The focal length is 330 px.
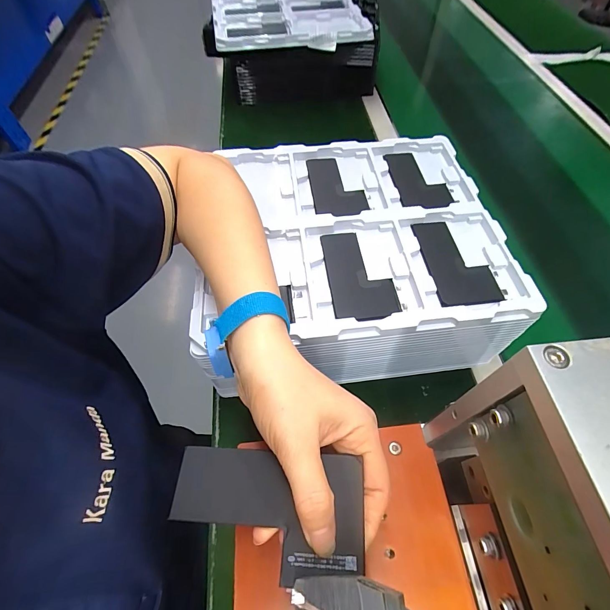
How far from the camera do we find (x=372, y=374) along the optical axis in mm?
363

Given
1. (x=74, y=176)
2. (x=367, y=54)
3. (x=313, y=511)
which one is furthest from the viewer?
(x=367, y=54)

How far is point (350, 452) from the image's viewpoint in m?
0.187

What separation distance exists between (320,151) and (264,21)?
36.3cm

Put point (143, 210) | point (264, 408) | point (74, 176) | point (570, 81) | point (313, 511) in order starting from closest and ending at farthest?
point (313, 511) → point (264, 408) → point (74, 176) → point (143, 210) → point (570, 81)

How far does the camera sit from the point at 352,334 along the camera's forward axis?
0.940 feet

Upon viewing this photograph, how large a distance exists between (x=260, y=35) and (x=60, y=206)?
514 mm

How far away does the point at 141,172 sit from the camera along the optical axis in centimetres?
26.2

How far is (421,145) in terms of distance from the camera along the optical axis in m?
0.433

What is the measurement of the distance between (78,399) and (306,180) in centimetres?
32.4

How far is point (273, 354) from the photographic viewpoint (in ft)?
0.628

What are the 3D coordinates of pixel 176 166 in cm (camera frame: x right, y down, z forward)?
(-11.0, -12.0, 29.3)

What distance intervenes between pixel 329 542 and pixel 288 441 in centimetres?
5.4

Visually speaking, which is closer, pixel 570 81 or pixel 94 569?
pixel 94 569

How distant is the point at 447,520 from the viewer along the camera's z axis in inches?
8.07

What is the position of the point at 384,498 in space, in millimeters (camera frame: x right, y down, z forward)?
(44, 107, 177)

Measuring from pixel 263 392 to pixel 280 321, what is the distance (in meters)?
0.050

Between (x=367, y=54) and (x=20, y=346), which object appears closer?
(x=20, y=346)

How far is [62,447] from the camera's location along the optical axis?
0.185 m

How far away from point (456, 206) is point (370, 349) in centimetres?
19.4

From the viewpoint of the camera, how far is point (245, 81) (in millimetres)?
722

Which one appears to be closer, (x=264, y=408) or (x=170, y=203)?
(x=264, y=408)

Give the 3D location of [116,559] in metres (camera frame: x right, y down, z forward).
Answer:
(-0.107, 0.146, 0.189)
